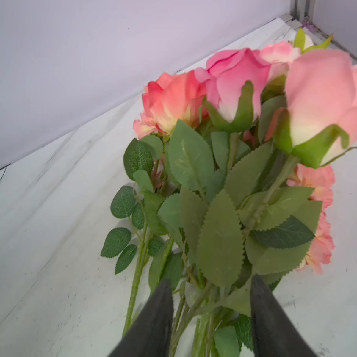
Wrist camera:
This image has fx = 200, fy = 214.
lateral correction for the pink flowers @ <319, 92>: Right by 2.6 inches
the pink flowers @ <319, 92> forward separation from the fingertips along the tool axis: 2.6 inches
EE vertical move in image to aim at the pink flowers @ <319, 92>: Up
